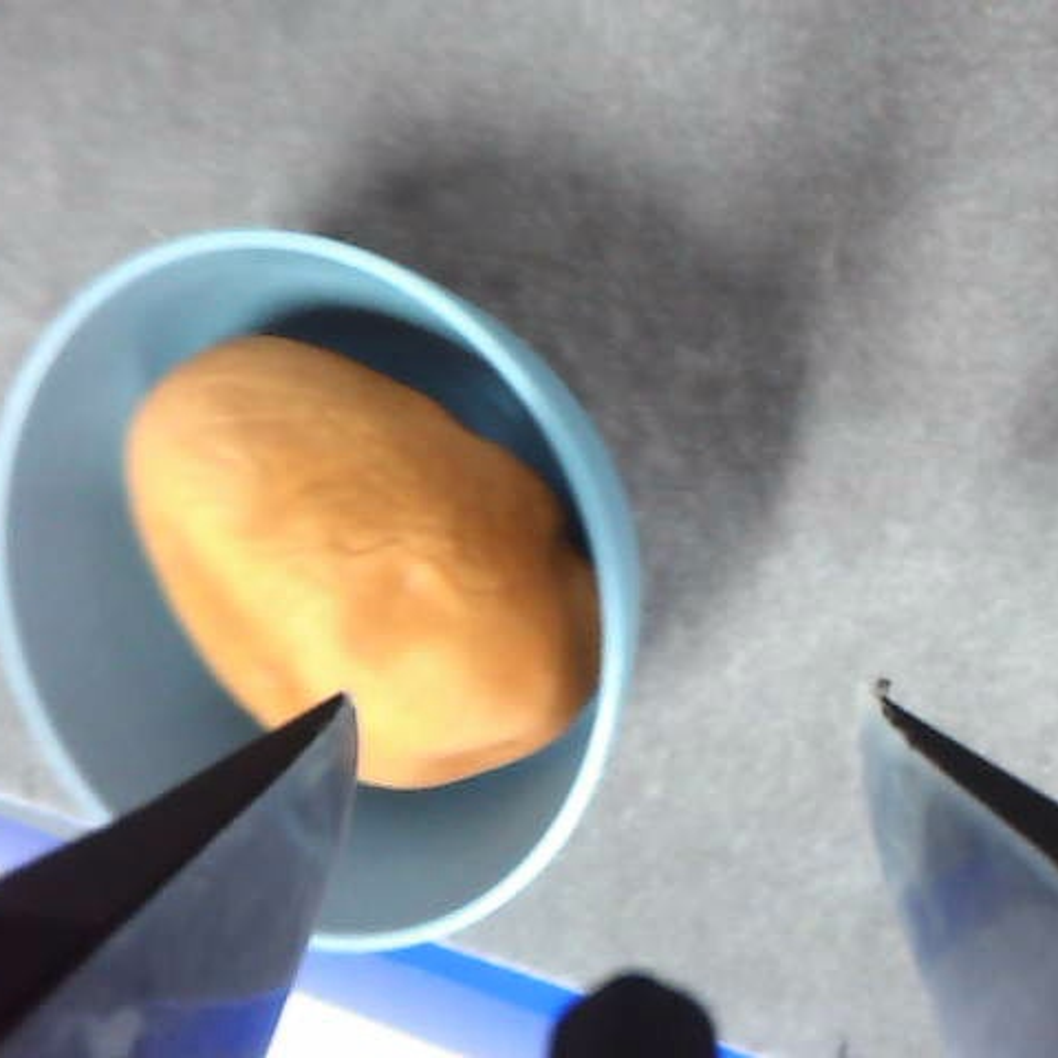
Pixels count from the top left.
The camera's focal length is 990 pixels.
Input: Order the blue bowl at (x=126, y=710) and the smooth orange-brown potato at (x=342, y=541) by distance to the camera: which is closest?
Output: The nearer one is the smooth orange-brown potato.
